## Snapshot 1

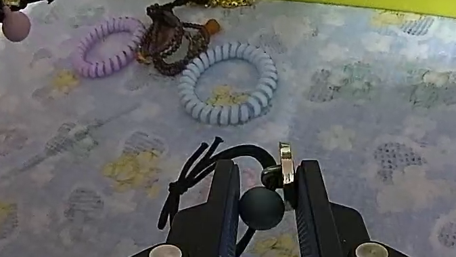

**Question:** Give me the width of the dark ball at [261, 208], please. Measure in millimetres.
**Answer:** 13 millimeters

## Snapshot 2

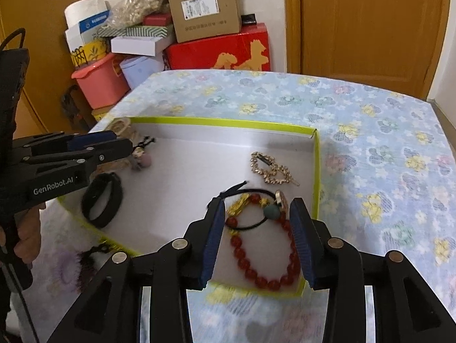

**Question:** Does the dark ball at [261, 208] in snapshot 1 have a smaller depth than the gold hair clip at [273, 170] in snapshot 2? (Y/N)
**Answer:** Y

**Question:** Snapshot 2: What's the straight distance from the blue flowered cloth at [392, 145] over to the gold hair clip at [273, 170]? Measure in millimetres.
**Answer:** 152 millimeters

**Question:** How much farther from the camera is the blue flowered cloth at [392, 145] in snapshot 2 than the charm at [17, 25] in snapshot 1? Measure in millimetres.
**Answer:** 35 millimeters

